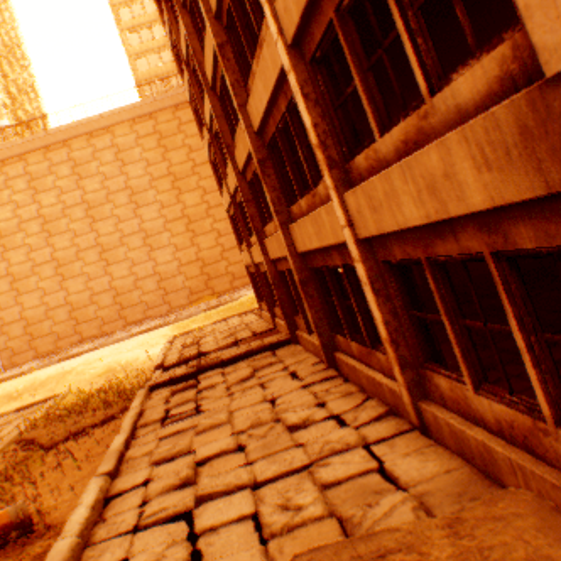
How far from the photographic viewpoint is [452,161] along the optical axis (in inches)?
183

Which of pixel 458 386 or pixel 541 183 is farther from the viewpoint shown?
pixel 458 386

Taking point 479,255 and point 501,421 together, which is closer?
point 479,255

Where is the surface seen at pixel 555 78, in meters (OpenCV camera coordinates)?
(1.57, -1.19, 3.23)

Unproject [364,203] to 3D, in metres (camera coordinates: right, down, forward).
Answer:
(1.04, -1.03, 7.11)

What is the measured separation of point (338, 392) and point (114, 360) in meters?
21.2

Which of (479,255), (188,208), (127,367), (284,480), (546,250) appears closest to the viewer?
(546,250)

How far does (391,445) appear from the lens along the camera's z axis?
7866 mm

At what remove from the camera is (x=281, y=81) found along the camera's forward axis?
9249 millimetres

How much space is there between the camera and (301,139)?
31.8ft

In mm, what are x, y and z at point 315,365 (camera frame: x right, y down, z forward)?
(758, 2022, 13738)

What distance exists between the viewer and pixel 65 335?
149 ft

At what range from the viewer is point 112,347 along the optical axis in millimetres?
33982

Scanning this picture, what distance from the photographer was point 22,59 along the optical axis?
70.3 metres

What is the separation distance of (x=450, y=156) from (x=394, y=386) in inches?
203

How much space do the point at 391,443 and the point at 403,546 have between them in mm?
3395

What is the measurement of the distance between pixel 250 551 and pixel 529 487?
2.85 metres

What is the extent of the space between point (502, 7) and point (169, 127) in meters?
39.7

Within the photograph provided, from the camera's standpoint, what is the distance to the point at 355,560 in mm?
4551

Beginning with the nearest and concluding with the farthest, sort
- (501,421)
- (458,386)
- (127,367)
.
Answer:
1. (501,421)
2. (458,386)
3. (127,367)

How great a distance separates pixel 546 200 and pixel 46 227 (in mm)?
47016

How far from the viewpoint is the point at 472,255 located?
5.36m

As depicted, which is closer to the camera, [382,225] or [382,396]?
[382,225]
